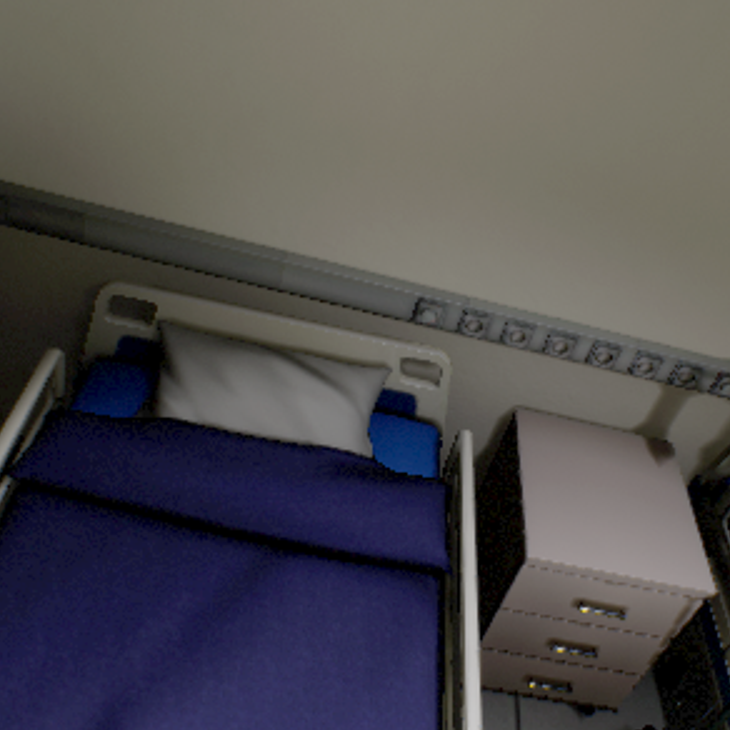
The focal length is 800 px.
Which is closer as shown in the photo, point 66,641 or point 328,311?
point 66,641

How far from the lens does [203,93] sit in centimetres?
191

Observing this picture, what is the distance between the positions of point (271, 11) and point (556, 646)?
1727 mm

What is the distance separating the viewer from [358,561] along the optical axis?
188 cm

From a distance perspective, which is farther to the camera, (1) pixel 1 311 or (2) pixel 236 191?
(1) pixel 1 311

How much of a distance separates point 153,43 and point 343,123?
45 centimetres

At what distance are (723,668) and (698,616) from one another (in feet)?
0.70

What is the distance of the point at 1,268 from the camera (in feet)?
7.47

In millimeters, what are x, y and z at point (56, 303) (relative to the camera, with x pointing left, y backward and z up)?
(844, -2331, 167)

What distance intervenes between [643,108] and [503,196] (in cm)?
39

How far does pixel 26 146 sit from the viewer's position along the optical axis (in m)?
2.04

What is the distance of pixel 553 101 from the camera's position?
1.83 metres

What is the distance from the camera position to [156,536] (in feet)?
5.92

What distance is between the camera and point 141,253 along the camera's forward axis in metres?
2.14

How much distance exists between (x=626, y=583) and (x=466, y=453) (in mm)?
524

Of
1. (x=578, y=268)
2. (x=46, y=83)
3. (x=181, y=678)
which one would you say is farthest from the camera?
(x=578, y=268)

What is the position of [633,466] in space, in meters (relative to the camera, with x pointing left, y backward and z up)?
(-0.79, -2.26, -0.30)

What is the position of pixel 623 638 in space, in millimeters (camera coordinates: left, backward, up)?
(-713, -2110, -750)

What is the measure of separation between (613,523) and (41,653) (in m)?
1.37

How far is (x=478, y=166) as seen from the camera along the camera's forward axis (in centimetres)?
194

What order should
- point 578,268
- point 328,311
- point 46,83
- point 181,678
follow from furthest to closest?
point 328,311
point 578,268
point 46,83
point 181,678

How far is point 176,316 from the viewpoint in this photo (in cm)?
216
